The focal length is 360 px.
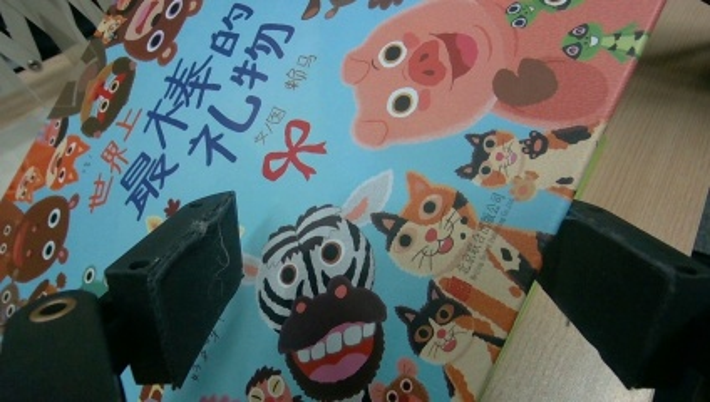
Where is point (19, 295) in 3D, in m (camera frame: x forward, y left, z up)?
(0.176, 0.164, -0.046)

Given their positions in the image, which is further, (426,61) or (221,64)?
(221,64)

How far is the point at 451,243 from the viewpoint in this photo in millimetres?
85

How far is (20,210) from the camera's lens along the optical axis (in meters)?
0.195

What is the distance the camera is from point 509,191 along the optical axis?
0.084 metres

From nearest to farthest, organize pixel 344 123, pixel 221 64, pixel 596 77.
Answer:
pixel 596 77 < pixel 344 123 < pixel 221 64

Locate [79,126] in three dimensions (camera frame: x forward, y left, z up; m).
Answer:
(0.193, 0.148, 0.040)

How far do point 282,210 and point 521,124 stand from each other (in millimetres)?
68

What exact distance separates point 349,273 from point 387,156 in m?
0.032

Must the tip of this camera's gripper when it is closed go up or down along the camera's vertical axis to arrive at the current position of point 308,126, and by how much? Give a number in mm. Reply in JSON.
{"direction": "up", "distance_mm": 31}

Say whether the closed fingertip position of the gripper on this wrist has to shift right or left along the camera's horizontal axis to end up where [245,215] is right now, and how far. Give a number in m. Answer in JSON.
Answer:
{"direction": "left", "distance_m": 0.044}

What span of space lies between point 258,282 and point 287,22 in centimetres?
9.9

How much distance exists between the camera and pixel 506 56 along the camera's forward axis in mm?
91

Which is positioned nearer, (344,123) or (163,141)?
(344,123)

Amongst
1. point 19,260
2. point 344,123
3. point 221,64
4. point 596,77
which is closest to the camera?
point 596,77

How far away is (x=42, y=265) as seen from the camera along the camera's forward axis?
0.573 ft

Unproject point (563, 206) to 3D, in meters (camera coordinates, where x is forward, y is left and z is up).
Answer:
(0.078, -0.045, -0.001)

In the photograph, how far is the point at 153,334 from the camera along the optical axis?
0.214 ft

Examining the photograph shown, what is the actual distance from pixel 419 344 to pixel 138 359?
0.057 meters

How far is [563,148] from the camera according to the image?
0.081 metres

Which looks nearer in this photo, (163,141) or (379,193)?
(379,193)

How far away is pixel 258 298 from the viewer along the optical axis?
0.100m

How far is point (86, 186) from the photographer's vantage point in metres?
0.176

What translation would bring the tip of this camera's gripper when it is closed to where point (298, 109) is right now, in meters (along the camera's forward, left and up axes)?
(0.006, 0.028, 0.038)

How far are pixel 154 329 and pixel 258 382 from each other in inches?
1.55

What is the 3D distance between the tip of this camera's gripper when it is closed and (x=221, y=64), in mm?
101

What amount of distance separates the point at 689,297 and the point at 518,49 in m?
0.063
